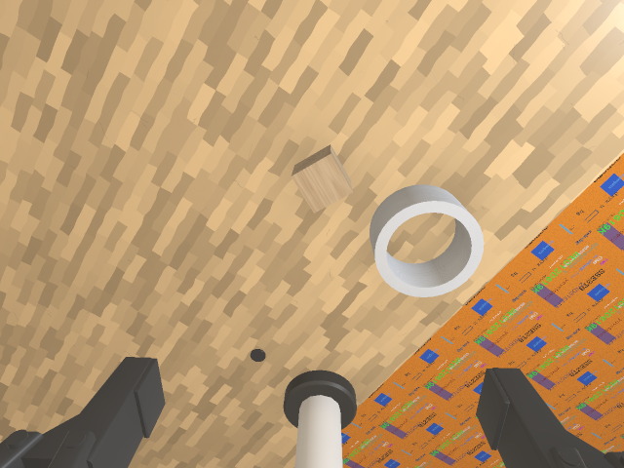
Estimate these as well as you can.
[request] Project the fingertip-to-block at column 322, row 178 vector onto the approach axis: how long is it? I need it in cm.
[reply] approx. 22.9 cm
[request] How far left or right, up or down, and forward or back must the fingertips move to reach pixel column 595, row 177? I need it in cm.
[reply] right: 25.6 cm, up: 0.4 cm, forward: 26.8 cm
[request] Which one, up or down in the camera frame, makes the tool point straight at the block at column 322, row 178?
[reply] up
